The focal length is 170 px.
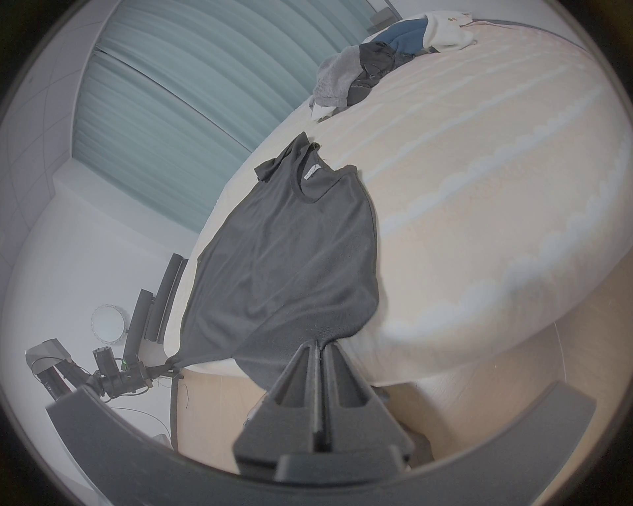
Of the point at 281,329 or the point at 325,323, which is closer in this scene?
the point at 325,323

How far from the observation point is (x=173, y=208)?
1872mm

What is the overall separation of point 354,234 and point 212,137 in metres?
1.906

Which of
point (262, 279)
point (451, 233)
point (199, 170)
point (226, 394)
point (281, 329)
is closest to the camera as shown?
point (451, 233)

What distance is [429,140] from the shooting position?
133 mm

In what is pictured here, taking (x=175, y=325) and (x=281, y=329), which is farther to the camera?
(x=175, y=325)

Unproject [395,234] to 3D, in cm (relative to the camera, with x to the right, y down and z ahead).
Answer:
(5.9, -1.4, 12.2)

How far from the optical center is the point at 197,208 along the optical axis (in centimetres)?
198.1

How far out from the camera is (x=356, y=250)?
5.05 inches

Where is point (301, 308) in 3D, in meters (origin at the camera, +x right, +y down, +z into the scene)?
(-0.012, 0.046, 0.138)

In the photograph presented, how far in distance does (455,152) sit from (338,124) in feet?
0.889

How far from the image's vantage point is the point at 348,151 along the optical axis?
222 mm

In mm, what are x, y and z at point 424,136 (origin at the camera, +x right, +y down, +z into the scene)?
(114, -122, 139)

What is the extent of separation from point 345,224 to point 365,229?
0.89 inches

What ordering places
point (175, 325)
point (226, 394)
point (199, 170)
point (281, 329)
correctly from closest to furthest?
point (281, 329) → point (175, 325) → point (226, 394) → point (199, 170)

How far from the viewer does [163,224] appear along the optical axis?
1.790m

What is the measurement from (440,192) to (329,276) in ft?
0.356

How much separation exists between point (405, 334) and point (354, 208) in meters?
0.108

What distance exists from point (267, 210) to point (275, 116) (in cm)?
148.1

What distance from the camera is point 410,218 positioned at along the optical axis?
118 mm

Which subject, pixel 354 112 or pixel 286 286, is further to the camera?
pixel 354 112

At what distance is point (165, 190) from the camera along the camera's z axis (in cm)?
163.4

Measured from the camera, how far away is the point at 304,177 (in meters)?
0.264
